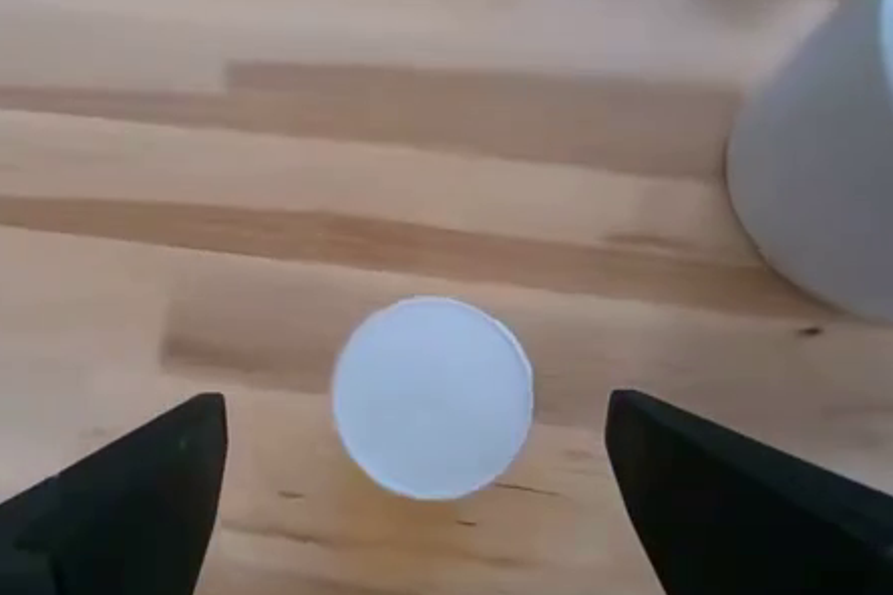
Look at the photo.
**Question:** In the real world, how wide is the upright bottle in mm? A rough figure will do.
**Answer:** 44

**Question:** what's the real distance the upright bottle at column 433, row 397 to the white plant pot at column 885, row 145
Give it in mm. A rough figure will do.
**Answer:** 120

